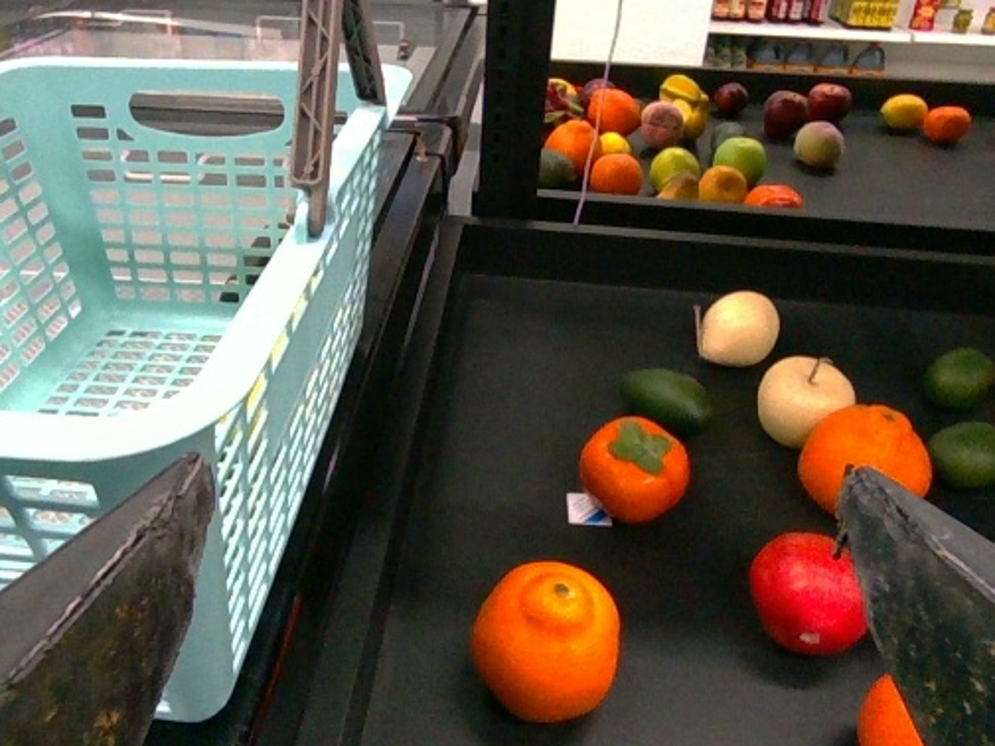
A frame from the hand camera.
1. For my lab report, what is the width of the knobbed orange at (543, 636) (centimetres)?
My estimate is 9.0 centimetres.
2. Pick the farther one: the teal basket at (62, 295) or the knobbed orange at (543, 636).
I think the teal basket.
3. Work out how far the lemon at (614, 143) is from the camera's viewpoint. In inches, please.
The depth is 50.4 inches.
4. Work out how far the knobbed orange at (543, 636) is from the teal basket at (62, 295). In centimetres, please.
roughly 39.5 centimetres
